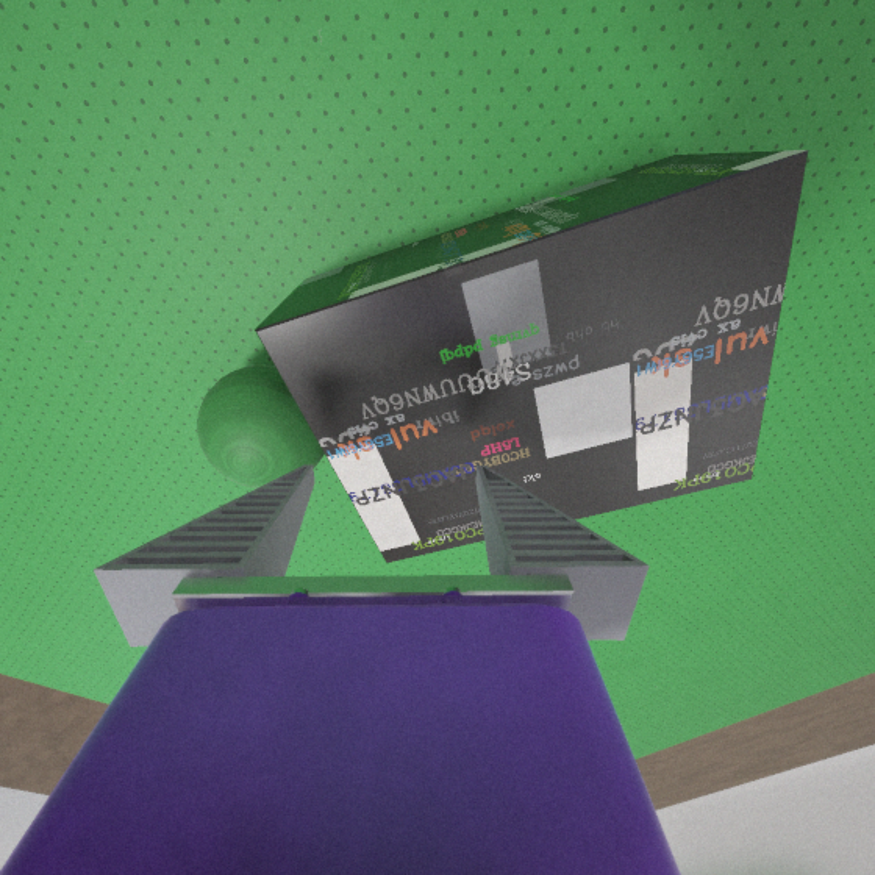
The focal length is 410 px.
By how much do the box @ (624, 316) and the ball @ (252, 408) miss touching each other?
about 11 millimetres
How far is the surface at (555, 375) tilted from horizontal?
about 0°
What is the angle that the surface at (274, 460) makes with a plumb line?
about 68°
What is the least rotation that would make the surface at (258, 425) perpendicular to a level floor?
about 54°
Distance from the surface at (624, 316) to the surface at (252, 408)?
about 162 millimetres
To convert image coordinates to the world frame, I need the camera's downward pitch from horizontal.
about 56°
